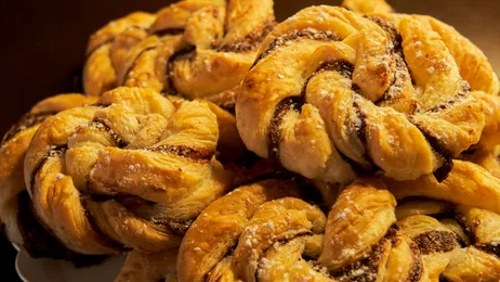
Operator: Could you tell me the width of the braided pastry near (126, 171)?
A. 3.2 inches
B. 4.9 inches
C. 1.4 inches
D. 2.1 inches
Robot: A
